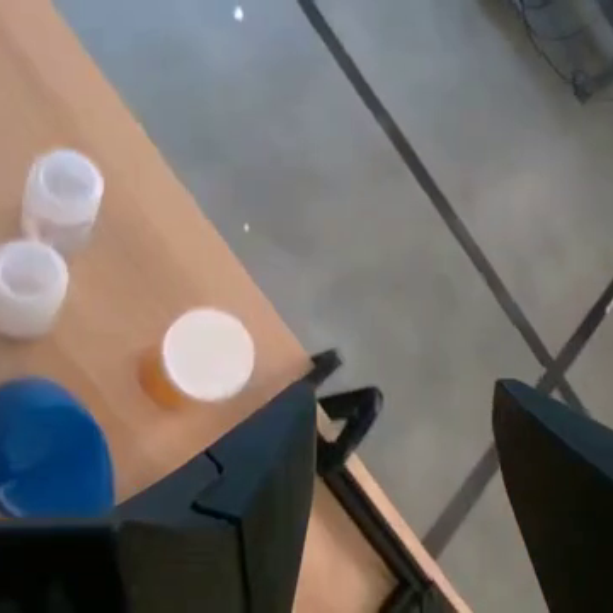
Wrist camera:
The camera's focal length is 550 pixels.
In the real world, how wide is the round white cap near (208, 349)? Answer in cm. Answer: 4.4
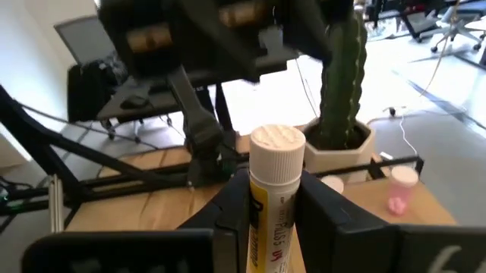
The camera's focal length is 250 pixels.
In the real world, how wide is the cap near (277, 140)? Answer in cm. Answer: 1.8
